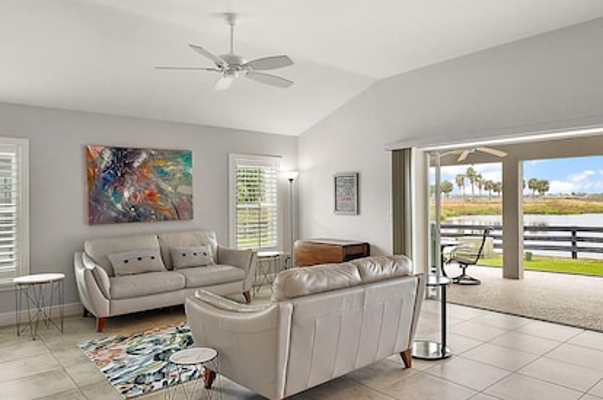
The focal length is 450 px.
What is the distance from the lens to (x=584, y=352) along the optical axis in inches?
158

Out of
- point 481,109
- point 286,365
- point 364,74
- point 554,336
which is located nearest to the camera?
point 286,365

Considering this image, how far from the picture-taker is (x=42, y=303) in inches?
229

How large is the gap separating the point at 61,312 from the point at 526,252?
9.31m

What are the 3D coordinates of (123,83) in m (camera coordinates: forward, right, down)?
(5.61, -2.11, -1.38)

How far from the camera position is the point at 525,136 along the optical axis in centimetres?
507

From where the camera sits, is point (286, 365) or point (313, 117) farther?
point (313, 117)

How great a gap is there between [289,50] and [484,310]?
4.11 m

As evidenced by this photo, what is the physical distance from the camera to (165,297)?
5.65 m

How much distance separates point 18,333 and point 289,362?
3847mm

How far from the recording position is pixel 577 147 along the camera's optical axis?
7889 mm

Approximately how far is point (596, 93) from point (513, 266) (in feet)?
14.1

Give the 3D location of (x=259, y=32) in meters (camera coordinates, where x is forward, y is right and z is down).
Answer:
(4.85, -0.42, -1.76)

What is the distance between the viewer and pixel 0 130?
18.3 ft

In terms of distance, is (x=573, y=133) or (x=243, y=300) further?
(x=243, y=300)

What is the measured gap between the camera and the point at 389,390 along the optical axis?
11.0 ft

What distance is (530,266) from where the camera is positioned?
31.3 ft

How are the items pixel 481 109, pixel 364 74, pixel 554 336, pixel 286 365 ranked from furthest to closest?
pixel 364 74, pixel 481 109, pixel 554 336, pixel 286 365

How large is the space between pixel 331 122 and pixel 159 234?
10.7 feet

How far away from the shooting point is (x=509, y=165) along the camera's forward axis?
8.19 m

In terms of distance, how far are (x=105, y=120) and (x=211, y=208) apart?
1976mm

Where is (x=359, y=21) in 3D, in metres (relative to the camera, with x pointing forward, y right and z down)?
(4.63, 0.60, -1.83)
